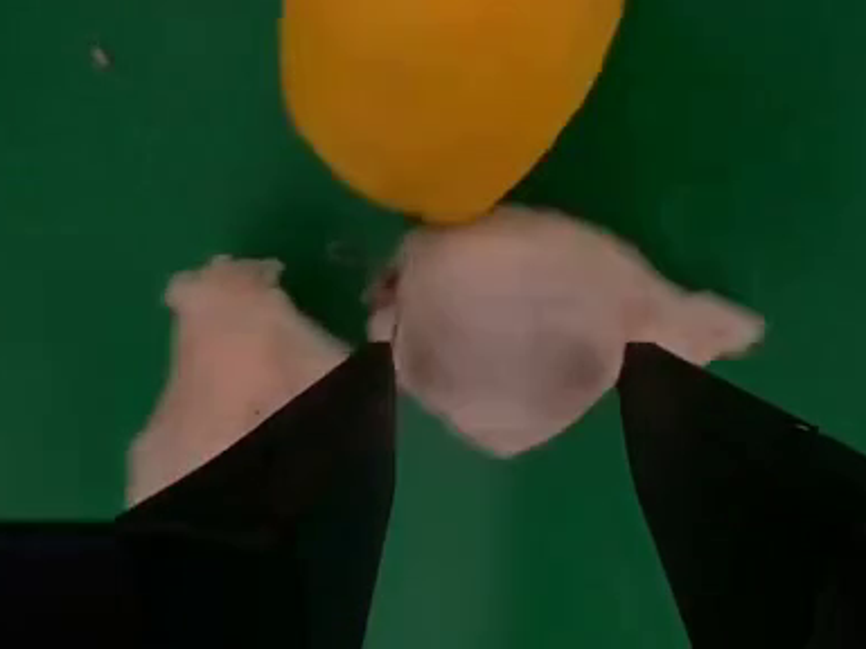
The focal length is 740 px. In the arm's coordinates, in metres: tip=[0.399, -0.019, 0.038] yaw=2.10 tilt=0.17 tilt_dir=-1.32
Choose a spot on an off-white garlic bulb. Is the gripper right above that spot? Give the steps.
Off-white garlic bulb: pixel (495, 339)
Spot straight below the gripper: (518, 346)
Error right in the image ≈ -0.003 m
Error up in the image ≈ 0.001 m
Image right, in the arm's axes = (cos(yaw), sin(yaw)) = (cos(2.10), sin(2.10)) = (-0.505, 0.863)
Image up, in the arm's axes = (-sin(yaw), cos(yaw)) = (-0.863, -0.505)
Move = error right * image right + error up * image up = -0.003 * (-0.505, 0.863) + 0.001 * (-0.863, -0.505) = (0.001, -0.003) m
New position = tip + move = (0.399, -0.019) + (0.001, -0.003) = (0.400, -0.022) m
Distance to move = sqrt(0.001^2 + (-0.003)^2) = 0.003 m
Lined up (within 0.02 m)? 0.003 < 0.02, so yes
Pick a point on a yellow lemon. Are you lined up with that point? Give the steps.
Yellow lemon: pixel (452, 21)
Spot straight below the gripper: (518, 346)
Error right in the image ≈ -0.008 m
Error up in the image ≈ 0.050 m
Image right, in the arm's axes = (cos(yaw), sin(yaw)) = (cos(2.10), sin(2.10)) = (-0.505, 0.863)
Image up, in the arm's axes = (-sin(yaw), cos(yaw)) = (-0.863, -0.505)
Move = error right * image right + error up * image up = -0.008 * (-0.505, 0.863) + 0.050 * (-0.863, -0.505) = (-0.039, -0.032) m
New position = tip + move = (0.399, -0.019) + (-0.039, -0.032) = (0.360, -0.051) m
Distance to move = sqrt((-0.039)^2 + (-0.032)^2) = 0.050 m
Lined up (within 0.02 m)? 0.050 >= 0.02, so no
